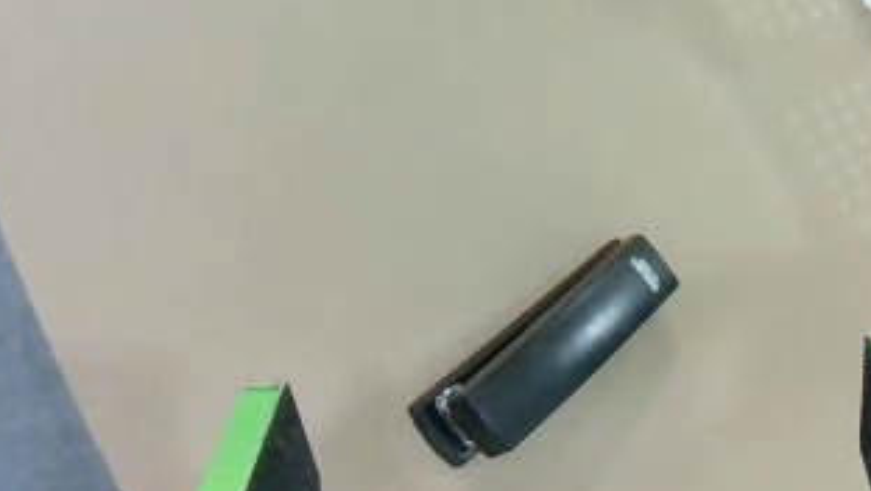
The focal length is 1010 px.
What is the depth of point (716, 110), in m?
0.483
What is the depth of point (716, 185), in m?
0.471
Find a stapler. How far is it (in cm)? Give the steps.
Pixel: (545, 350)
Edge pixels: (433, 451), (664, 261)
Span in pixels = √((664 - 433)² + (451 - 261)²) = 299 px
True span ≈ 12.2 cm
Depth = focal length × true span / span in pixels = 1010 × 12.2 / 299 = 41.2 cm
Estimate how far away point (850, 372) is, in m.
0.461
